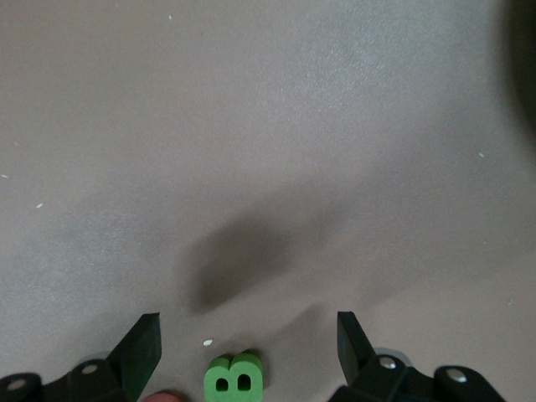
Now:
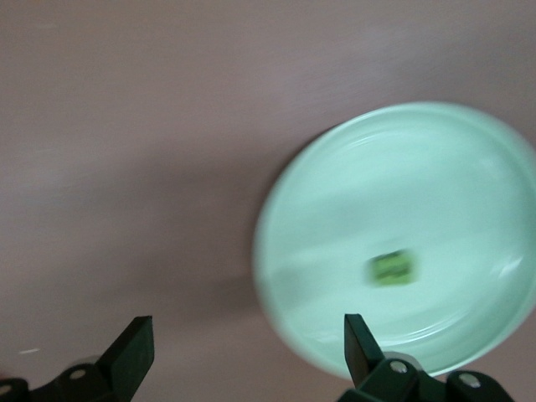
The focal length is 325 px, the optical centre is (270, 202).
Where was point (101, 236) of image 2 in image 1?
[290, 126]
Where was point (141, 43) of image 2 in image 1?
out of view
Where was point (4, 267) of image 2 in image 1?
[159, 219]
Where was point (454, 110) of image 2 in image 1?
out of view
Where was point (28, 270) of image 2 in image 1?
[194, 214]
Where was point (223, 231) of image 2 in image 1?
[466, 63]
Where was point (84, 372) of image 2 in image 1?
on the gripper
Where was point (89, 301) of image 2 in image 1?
[290, 237]
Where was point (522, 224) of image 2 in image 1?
out of view
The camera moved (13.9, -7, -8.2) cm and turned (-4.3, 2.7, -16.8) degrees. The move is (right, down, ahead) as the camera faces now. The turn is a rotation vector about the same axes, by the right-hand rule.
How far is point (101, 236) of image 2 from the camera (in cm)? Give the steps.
Match in image 1: (290, 126)
Lens distortion: small
Corrected for the turn = (290, 126) rotated by (4.3, -2.7, 16.8) degrees = (300, 107)
Shift in x = 300 - 101 = 199 px
Pixels from centre = 300 - 270 = 30 px
Depth = (focal length × move right - pixels from centre × move ahead) / shift = (325 × 13.9 - 30 × (-8.2)) / 199 = (4517.5 - (-246)) / 199 = 4763.5 / 199 = 23.9 cm
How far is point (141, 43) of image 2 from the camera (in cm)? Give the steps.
Match in image 1: out of view, so can't triangulate
Estimated depth ≈ 21.0 cm
